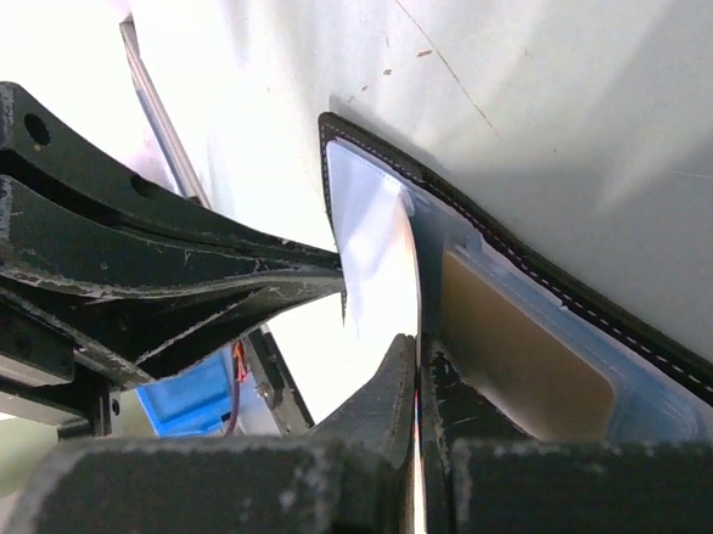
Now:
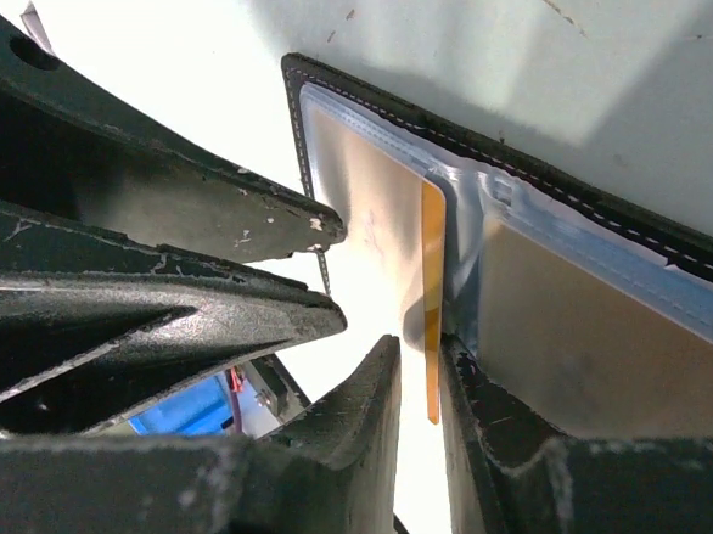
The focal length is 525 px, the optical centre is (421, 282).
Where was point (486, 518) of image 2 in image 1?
on the gripper
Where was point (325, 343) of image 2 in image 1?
[320, 342]
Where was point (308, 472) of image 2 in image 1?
on the gripper
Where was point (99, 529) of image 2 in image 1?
on the gripper
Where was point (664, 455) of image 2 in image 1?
on the gripper
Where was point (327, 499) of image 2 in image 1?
on the gripper
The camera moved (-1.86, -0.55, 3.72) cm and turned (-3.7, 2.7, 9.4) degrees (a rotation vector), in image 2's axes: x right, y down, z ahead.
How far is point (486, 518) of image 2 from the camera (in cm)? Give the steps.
Match in image 1: it moves with the camera, so can't triangulate
Depth ≈ 5.2 cm
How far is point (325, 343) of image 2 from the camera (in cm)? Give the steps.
Match in image 1: (320, 342)
Lens distortion: small
Without the rotation = (320, 342) rotated by (3.7, -2.7, -9.4) degrees = (303, 326)
Shift in x = 303 − 325 = -22 px
Pixels from centre = 303 − 421 = -118 px
Depth = (focal length × move right − pixels from centre × move ahead) / shift = (525 × (-1.86) − (-118) × 3.72) / (-22) = (-976.5 − (-438.96)) / (-22) = -537.54 / (-22) = 24.4 cm
